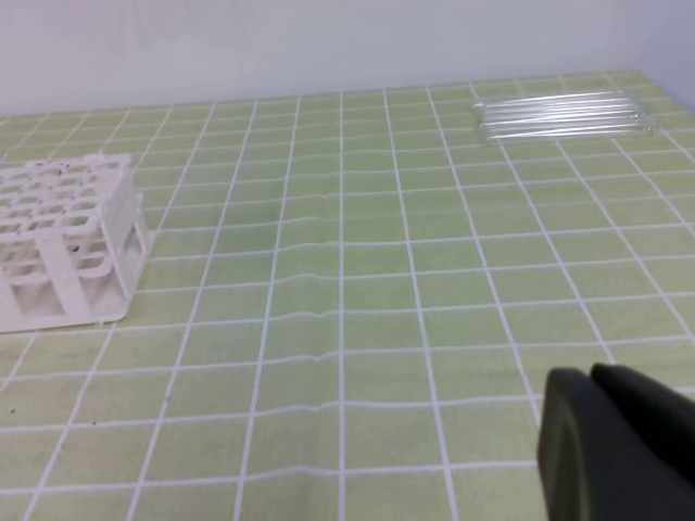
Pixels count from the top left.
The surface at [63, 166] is 7 cm above the table.
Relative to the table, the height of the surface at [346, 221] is 0 cm.
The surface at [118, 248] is 4 cm above the table.
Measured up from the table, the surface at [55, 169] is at 6 cm.
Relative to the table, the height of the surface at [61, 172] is 6 cm.
